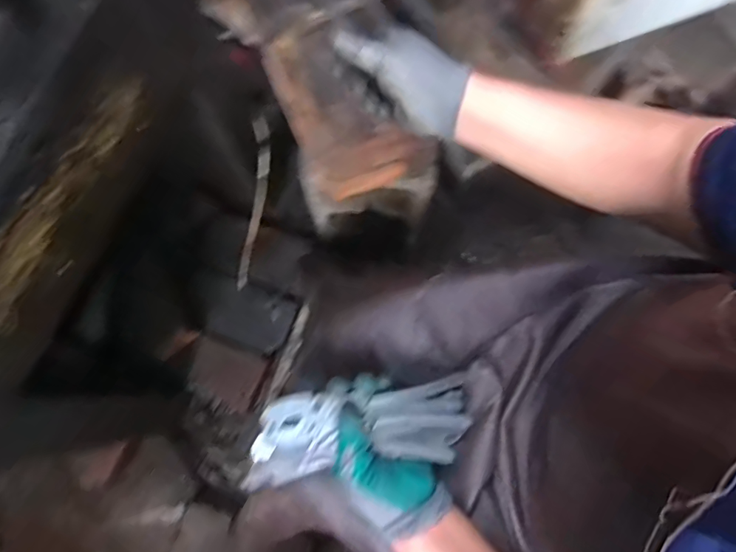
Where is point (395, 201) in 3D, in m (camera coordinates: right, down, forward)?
(0.045, -0.121, 0.751)

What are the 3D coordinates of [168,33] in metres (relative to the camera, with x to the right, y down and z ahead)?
(-0.352, -0.428, 0.814)

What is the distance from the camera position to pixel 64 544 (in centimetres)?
86.5

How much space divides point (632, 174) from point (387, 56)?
224 millimetres

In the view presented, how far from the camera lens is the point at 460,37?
2.201ft

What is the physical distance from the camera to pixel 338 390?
1.295 ft

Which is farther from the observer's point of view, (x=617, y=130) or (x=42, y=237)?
(x=42, y=237)

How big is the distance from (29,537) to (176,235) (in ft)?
1.972

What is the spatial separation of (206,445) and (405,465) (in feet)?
1.963

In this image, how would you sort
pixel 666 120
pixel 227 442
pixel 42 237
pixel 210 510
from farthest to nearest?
pixel 227 442 → pixel 210 510 → pixel 42 237 → pixel 666 120

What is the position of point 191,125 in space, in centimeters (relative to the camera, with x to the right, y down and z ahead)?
(-32.5, -27.8, 84.9)

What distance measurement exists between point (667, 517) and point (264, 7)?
64.1 centimetres

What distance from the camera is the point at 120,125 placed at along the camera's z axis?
1.517 ft

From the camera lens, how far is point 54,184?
1.368ft

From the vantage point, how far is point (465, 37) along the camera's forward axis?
0.668 m

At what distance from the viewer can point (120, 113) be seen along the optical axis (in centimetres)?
46.6

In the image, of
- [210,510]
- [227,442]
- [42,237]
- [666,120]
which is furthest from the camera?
[227,442]

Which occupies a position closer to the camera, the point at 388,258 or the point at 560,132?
the point at 560,132

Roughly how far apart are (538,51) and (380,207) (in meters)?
0.320

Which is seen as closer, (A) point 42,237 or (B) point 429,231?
(A) point 42,237

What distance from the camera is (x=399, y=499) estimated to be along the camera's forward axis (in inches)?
15.44

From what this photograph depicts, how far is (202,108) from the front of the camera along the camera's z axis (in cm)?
84.7

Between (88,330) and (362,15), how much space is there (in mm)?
670
